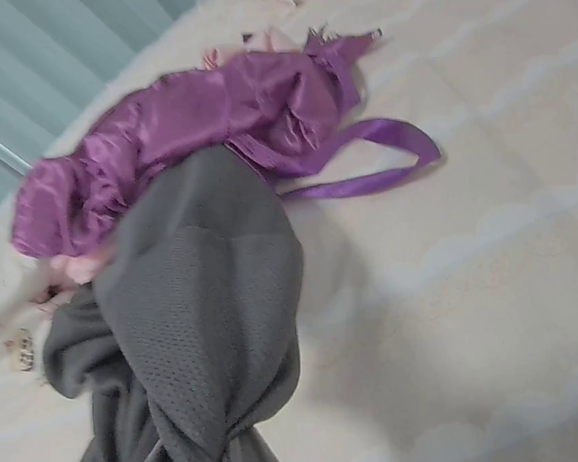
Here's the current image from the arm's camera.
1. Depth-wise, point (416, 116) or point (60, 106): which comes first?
point (416, 116)
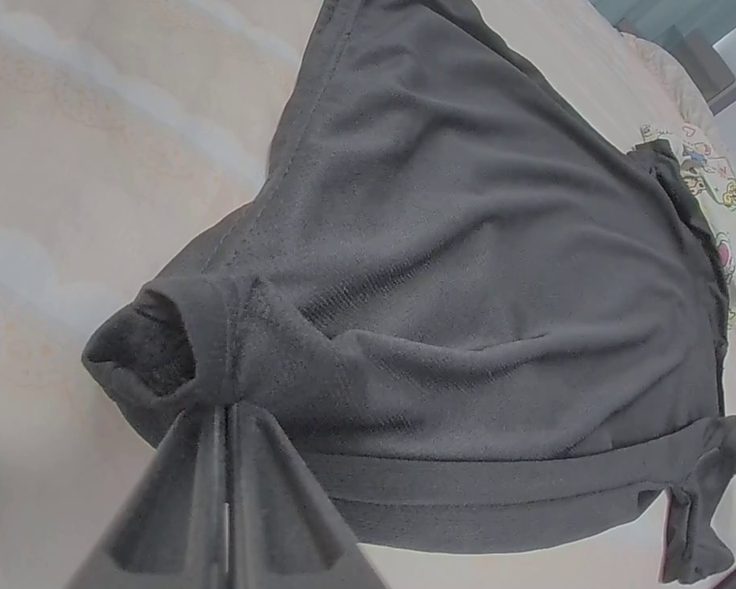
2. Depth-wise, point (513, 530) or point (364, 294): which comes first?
point (364, 294)
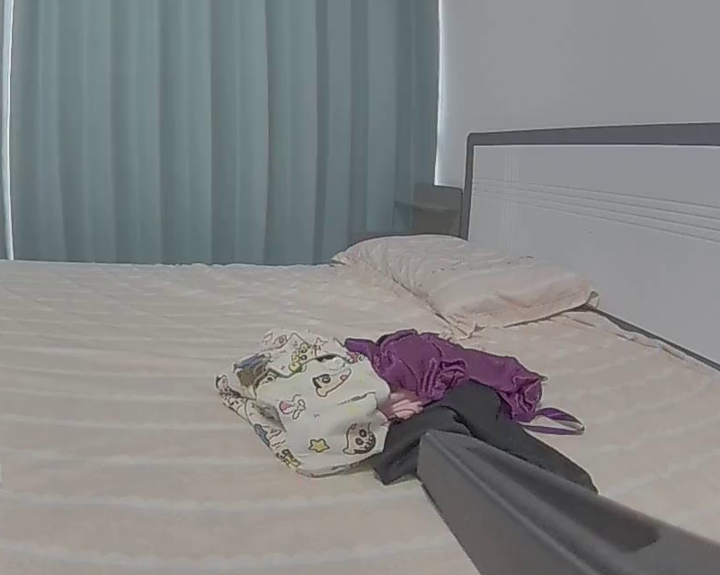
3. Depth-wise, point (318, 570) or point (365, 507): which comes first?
point (318, 570)
